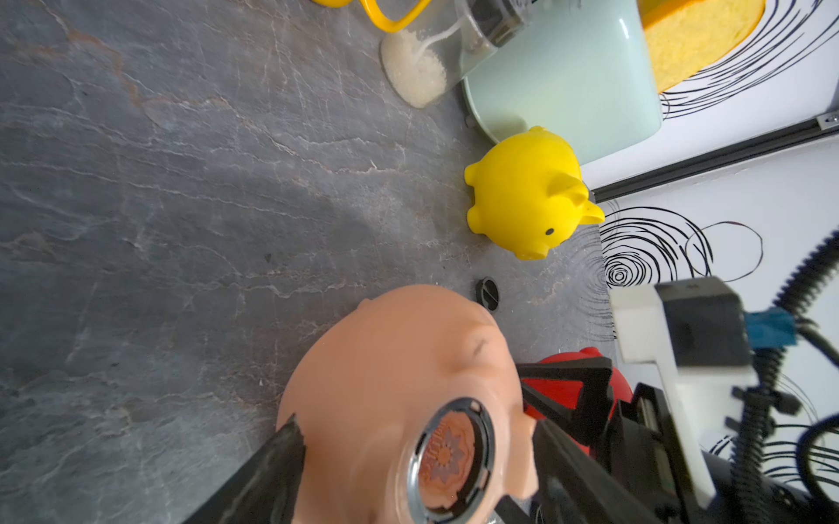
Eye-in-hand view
1. How far are you from the yellow piggy bank at (531,206)? Measure from the fingertips. Reply in plain English.
roughly 21.9cm
